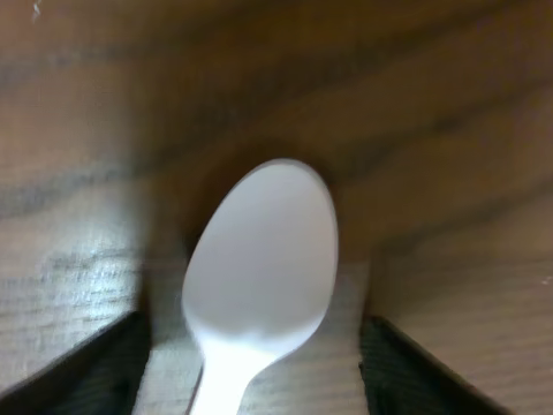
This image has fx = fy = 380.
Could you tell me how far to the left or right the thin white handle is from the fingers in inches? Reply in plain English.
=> For the thin white handle: 0.3 inches to the left.
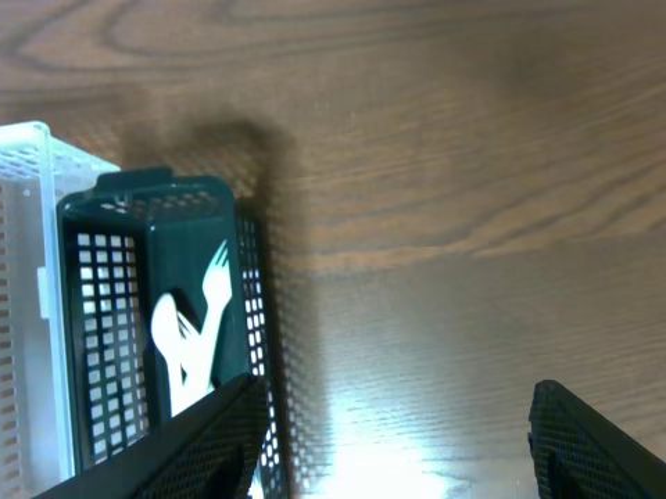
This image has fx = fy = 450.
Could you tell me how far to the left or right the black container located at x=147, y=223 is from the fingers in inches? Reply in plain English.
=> For the black container located at x=147, y=223: 8.3 inches to the left.
